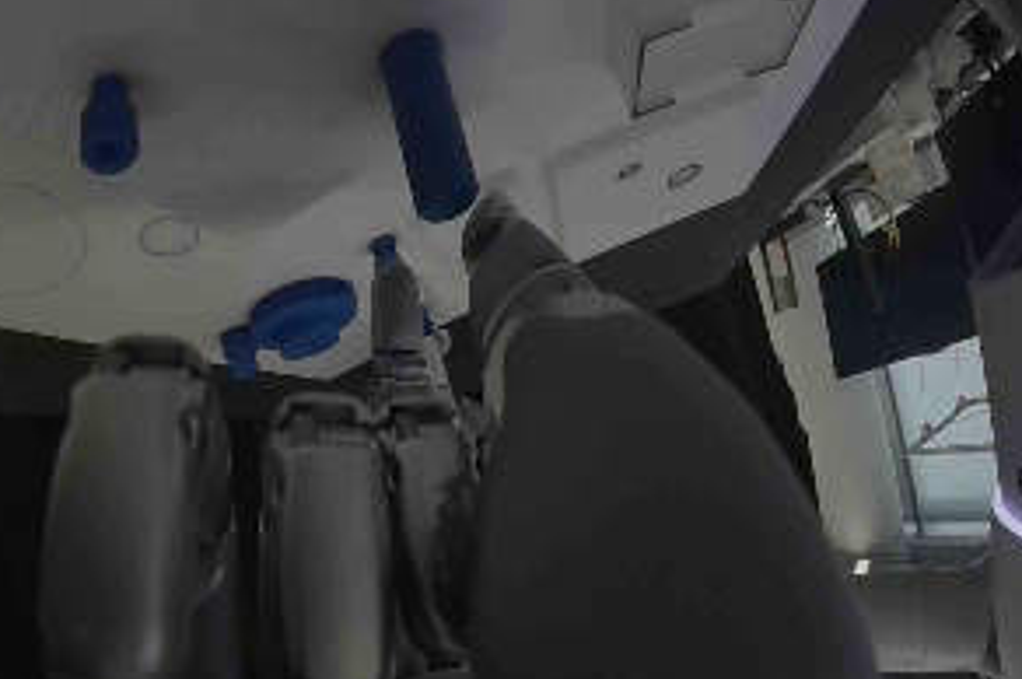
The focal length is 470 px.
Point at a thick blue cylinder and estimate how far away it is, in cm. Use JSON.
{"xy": [428, 127], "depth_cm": 10.7}
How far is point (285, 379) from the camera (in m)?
0.397
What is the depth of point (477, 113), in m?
0.167
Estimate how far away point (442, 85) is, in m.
0.109
